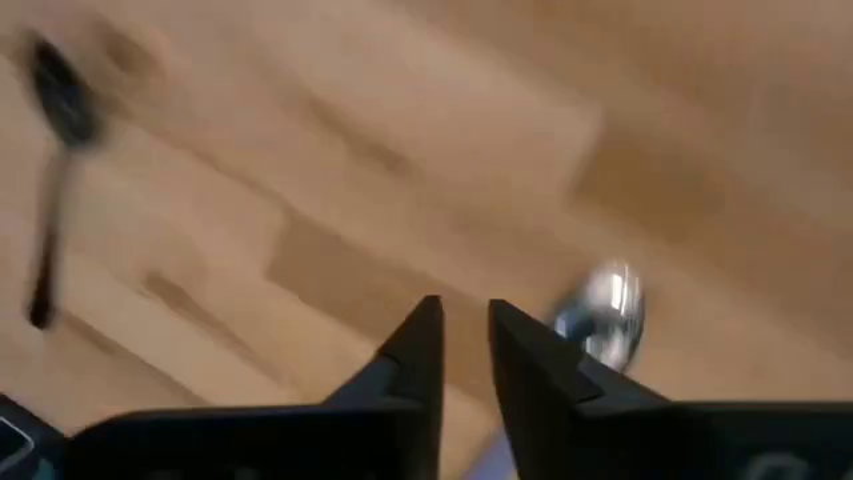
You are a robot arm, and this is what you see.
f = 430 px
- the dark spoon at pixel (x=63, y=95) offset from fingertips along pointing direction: 0.135 m
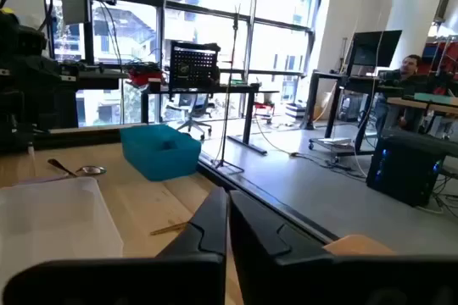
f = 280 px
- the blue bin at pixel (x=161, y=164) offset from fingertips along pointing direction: 0.401 m
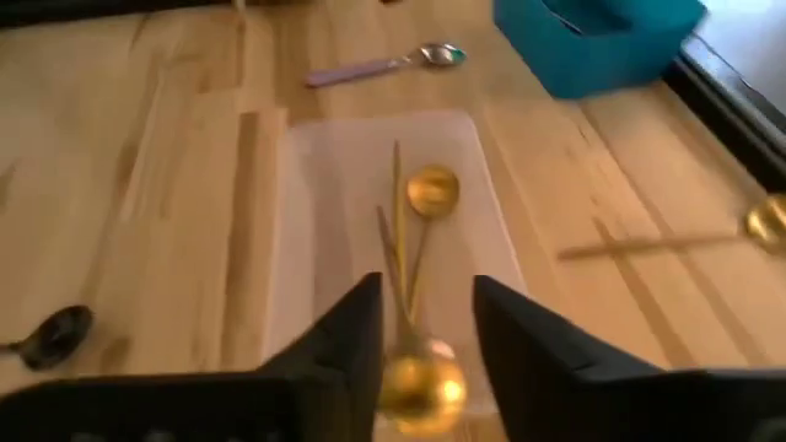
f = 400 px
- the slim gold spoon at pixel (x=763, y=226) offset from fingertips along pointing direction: 0.164 m
